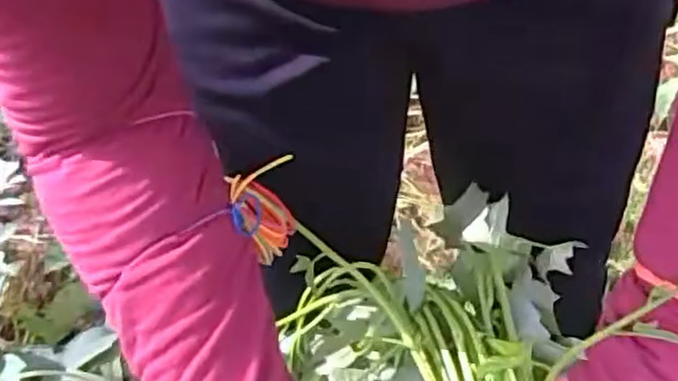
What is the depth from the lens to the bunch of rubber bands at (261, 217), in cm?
42.4
